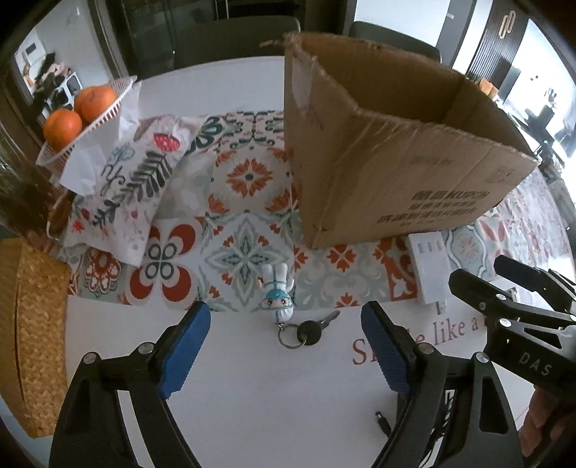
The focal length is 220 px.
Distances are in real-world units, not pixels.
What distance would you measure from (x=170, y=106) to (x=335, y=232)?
0.392 metres

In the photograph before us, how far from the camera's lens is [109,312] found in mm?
180

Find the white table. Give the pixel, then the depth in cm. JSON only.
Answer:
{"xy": [251, 396], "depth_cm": 16.0}

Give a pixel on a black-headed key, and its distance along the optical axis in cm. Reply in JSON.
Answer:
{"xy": [309, 333], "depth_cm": 17.9}

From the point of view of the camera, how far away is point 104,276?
0.195 metres

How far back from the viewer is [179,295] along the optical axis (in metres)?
0.193

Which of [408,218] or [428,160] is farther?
[408,218]

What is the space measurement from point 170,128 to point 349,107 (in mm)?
234

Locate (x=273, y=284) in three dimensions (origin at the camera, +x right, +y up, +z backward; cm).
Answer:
(-1.0, -3.3, -18.1)

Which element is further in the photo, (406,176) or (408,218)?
(408,218)

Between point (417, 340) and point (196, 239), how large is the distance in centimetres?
24.8

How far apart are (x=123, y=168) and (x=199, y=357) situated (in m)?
0.204

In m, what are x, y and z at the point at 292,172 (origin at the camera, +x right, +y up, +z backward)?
(0.007, 0.079, -0.235)

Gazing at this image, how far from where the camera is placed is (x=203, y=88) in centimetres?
34.2

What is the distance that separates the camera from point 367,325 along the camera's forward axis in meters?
0.106

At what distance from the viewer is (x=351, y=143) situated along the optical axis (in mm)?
86

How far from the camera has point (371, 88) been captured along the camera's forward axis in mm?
183

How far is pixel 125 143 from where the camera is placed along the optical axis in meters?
0.181

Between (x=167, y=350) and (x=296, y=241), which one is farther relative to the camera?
(x=296, y=241)
